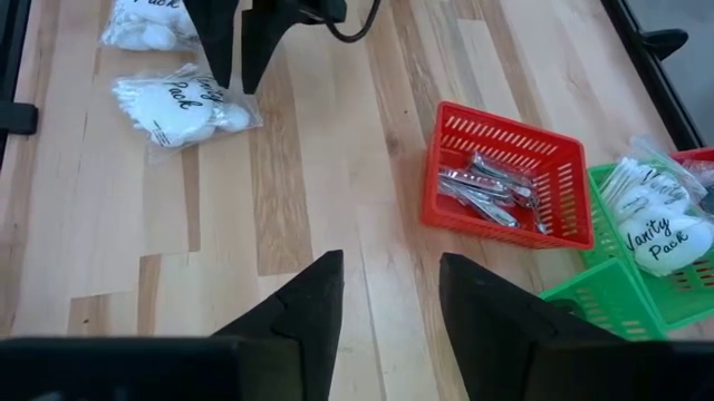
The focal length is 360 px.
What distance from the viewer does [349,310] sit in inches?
11.80

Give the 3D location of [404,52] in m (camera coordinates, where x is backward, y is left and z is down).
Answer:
(-0.421, -0.054, -0.175)

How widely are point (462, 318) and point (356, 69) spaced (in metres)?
0.354

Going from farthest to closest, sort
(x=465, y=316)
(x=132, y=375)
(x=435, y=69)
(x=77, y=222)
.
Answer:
(x=435, y=69) > (x=77, y=222) > (x=465, y=316) > (x=132, y=375)

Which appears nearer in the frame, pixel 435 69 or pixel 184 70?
pixel 184 70

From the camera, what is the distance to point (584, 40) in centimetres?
50.9

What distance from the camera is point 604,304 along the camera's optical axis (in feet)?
1.074

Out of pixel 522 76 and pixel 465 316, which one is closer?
pixel 465 316

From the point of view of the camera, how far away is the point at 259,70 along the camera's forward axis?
0.970ft

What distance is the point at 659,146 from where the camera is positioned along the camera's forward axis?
465 millimetres

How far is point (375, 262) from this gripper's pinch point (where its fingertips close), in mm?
213

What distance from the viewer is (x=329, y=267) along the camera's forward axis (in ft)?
0.298

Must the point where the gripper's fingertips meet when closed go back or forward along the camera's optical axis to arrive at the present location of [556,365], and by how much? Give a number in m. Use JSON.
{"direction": "back", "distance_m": 0.056}

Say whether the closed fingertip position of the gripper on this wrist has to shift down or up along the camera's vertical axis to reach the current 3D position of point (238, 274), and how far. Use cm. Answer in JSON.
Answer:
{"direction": "down", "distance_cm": 3.9}

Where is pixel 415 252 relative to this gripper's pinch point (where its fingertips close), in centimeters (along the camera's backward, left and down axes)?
(-22.3, -4.2, 2.7)

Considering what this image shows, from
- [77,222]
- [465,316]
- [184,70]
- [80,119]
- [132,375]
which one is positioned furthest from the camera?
[184,70]

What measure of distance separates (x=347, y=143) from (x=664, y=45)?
493 mm

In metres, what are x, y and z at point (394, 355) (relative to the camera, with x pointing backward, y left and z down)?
(-0.295, -0.030, 0.125)

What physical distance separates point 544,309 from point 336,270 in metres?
0.046

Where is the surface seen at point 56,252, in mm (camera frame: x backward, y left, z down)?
(-265, 223, 37)

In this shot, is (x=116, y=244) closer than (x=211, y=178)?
Yes

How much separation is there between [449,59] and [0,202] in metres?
0.446

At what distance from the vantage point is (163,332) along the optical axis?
26.3 cm

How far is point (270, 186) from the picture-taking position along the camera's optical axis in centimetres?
32.3

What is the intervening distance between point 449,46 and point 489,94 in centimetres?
7.8

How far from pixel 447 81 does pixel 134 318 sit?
38.4 cm

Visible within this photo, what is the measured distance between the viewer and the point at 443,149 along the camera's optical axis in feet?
1.238
